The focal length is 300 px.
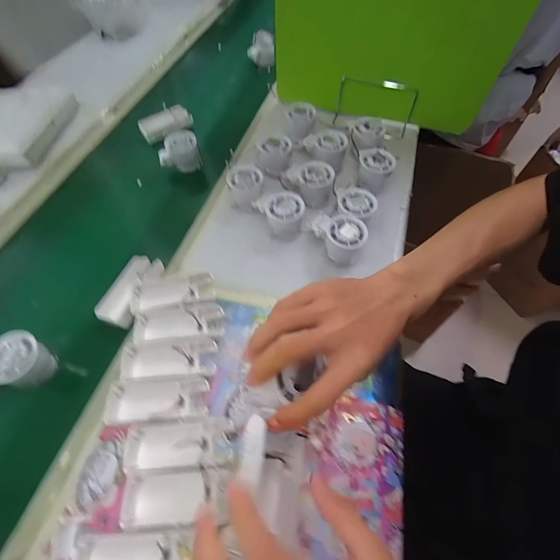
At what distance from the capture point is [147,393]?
36.3cm

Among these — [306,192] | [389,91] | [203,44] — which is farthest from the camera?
[203,44]

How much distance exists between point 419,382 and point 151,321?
462 millimetres

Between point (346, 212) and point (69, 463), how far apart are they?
468 millimetres

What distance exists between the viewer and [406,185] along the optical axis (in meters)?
0.552

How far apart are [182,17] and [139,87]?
42.4 cm

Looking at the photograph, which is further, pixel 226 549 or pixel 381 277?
pixel 381 277

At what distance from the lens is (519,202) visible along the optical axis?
0.982 feet

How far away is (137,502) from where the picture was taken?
0.974 ft

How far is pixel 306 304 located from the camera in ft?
0.786

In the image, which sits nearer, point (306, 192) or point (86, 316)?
point (306, 192)

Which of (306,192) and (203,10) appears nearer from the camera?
(306,192)

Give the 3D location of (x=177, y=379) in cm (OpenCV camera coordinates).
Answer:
(-12.0, 11.6, 35.6)

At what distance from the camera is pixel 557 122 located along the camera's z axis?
1696 millimetres

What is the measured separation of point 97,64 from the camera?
94.7 cm

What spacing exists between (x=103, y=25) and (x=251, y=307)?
40.61 inches

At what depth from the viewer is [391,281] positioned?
26.6cm

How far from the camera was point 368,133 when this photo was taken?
0.537m

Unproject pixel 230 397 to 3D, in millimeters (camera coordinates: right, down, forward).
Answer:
(-61, 143, 370)

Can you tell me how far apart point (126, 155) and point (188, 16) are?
1.751ft

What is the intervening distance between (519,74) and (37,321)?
149.9 cm

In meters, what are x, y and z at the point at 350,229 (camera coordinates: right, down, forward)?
(0.100, -0.072, 0.432)

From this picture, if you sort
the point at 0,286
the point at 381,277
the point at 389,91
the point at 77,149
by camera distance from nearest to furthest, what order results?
1. the point at 381,277
2. the point at 389,91
3. the point at 77,149
4. the point at 0,286
